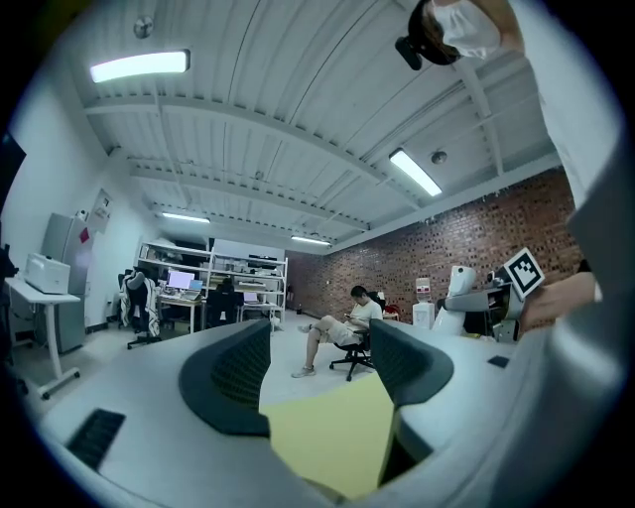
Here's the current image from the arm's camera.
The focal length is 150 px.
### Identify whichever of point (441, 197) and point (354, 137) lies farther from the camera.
Point (441, 197).

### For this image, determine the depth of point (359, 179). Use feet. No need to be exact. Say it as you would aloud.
Eight feet.

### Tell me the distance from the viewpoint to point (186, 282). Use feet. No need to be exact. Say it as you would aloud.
Eight feet.

